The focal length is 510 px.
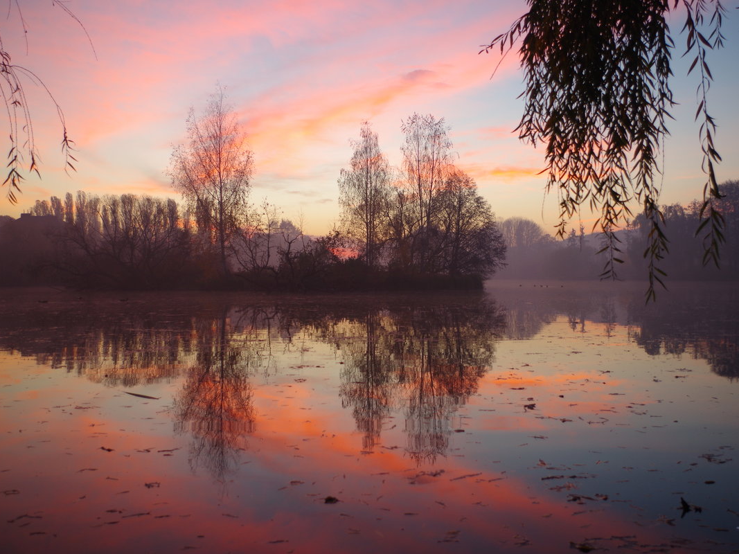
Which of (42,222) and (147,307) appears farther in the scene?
(42,222)

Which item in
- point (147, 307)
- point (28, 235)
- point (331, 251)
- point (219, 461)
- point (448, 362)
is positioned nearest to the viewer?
point (219, 461)

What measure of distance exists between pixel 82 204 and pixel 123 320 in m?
70.9

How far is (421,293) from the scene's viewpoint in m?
28.5

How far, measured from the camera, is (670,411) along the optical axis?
14.6 ft

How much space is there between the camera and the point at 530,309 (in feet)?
56.2

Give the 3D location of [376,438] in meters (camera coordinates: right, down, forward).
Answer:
(0.05, 1.21, 3.80)

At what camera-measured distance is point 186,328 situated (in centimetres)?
1080

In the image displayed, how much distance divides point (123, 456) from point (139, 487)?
0.62 metres

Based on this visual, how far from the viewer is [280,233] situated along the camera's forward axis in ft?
94.4

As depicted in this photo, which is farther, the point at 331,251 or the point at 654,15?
the point at 331,251

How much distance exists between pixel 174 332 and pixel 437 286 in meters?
22.7

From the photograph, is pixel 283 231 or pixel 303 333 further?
pixel 283 231

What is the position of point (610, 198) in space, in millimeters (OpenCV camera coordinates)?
(2264, -738, 4699)

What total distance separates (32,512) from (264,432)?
1601 millimetres

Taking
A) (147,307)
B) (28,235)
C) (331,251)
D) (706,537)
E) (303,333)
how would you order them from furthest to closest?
(28,235) → (331,251) → (147,307) → (303,333) → (706,537)

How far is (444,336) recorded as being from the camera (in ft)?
31.9

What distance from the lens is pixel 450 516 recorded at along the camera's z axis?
258 centimetres

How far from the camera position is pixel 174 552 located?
2.27 m

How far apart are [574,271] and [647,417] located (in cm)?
8041

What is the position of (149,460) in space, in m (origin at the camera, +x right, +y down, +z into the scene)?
(-1.46, 1.21, 3.40)

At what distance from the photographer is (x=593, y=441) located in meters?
3.70

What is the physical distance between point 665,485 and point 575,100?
3234 millimetres
